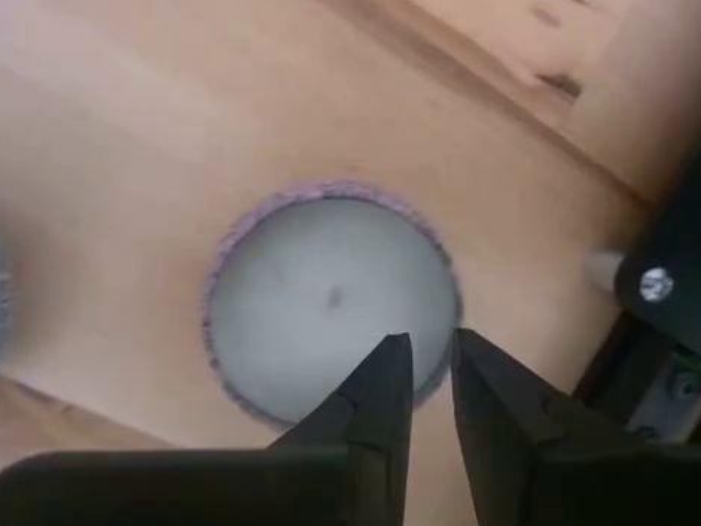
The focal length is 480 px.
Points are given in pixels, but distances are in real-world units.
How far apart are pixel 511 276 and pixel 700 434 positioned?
3.47 inches

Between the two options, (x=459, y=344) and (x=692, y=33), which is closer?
(x=459, y=344)

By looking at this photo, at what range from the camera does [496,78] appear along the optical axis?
0.452 ft

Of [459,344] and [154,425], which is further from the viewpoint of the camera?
[154,425]

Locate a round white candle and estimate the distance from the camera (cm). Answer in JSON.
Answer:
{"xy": [328, 301], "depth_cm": 14.6}

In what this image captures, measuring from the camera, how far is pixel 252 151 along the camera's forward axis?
135 mm

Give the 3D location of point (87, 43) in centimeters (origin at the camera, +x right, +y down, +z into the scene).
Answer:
(-6.6, -5.5, 12.7)

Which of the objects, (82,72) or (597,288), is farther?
(597,288)

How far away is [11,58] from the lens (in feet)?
0.413

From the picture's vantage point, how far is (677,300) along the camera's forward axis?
0.128 m

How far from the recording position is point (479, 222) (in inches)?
5.70

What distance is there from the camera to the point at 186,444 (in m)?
0.148

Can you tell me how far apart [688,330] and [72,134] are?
0.176m

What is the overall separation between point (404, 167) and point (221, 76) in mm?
55

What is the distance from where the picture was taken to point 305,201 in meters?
0.139

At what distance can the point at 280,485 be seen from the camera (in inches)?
1.39

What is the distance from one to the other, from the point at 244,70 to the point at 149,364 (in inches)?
3.38

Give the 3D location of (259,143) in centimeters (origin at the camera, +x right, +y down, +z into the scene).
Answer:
(-2.5, -3.3, 13.5)
